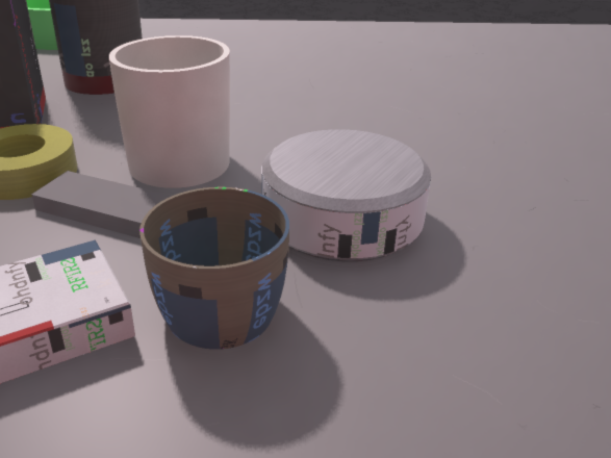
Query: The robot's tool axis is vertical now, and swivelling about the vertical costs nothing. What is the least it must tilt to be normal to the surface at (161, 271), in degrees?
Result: 89°
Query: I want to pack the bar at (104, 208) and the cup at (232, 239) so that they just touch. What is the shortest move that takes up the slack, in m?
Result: 0.043 metres
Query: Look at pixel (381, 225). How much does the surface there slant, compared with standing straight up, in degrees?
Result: 0°
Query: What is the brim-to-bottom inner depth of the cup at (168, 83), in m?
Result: 0.067 metres
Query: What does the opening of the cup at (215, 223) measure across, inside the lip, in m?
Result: 0.056 metres
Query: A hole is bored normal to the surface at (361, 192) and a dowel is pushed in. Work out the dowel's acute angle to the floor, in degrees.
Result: 90°
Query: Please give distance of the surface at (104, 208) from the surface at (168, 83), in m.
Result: 0.074 metres
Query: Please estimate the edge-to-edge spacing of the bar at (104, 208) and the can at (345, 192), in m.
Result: 0.049 metres
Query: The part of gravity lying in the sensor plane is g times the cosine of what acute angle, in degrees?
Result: 33°
